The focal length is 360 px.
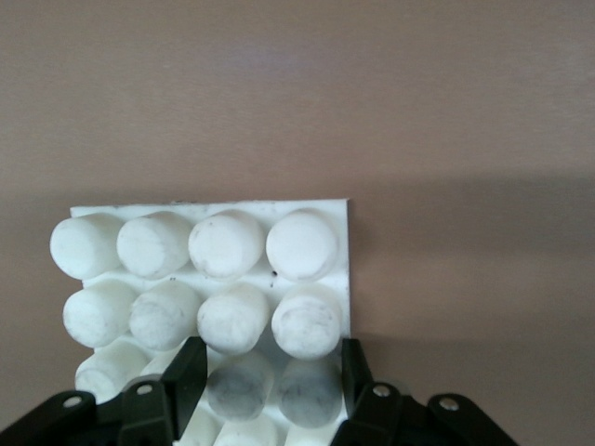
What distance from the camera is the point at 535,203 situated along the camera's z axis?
13.5cm

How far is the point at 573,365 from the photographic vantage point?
144mm

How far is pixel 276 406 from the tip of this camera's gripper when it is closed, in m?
0.024

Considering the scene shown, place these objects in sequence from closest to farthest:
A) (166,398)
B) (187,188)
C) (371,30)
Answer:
(166,398) → (371,30) → (187,188)

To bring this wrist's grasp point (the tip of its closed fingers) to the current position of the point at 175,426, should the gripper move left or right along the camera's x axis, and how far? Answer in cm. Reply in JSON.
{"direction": "left", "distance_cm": 3.0}

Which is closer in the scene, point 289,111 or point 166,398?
point 166,398

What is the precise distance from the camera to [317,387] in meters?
0.142

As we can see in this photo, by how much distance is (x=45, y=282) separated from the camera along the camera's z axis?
0.182 metres

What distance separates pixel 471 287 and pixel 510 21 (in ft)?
0.323

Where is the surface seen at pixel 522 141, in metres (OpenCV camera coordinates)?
(0.082, -0.030, 0.131)

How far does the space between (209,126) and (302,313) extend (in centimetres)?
8.6

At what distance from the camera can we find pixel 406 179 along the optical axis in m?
0.141

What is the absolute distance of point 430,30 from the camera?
0.424 ft

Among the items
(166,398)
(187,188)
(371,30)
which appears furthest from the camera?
(187,188)

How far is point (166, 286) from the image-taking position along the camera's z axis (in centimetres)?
15.4

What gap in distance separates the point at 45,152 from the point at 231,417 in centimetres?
14.7

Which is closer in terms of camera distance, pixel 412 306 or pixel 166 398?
pixel 166 398

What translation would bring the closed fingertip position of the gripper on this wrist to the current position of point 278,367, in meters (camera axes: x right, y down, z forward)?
(0.001, 0.004, -0.003)

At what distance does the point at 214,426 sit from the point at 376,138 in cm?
14.9

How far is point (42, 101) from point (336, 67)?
0.439 feet

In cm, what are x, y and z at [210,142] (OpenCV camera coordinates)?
(-3.8, -3.5, 15.3)

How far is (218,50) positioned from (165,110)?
3.4 cm

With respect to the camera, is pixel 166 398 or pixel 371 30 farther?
pixel 371 30

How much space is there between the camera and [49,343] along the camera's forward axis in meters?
0.190

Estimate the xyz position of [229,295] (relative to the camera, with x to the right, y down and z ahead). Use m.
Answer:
(-0.028, 0.028, 0.145)

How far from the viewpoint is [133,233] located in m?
0.140

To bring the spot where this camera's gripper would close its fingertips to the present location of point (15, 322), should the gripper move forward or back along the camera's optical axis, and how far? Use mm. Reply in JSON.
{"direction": "forward", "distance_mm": 27}
